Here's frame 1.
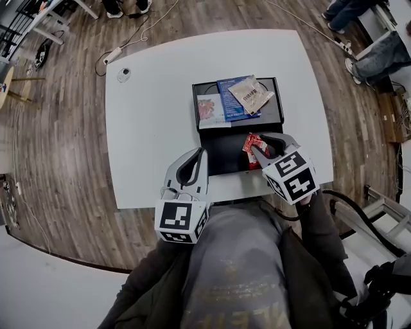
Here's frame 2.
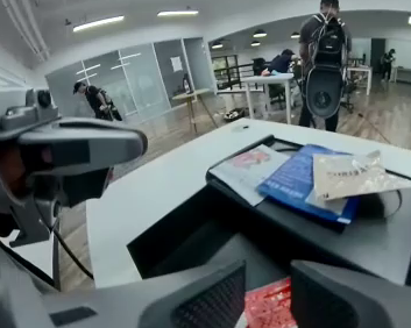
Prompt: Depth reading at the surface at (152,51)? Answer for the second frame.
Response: 16.5 feet

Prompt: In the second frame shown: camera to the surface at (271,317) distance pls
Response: 0.4 feet

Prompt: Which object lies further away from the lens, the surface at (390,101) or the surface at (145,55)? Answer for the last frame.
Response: the surface at (145,55)

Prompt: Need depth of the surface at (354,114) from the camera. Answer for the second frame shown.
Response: 7.2 feet

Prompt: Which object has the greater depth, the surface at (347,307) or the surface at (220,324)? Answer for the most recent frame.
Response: the surface at (220,324)

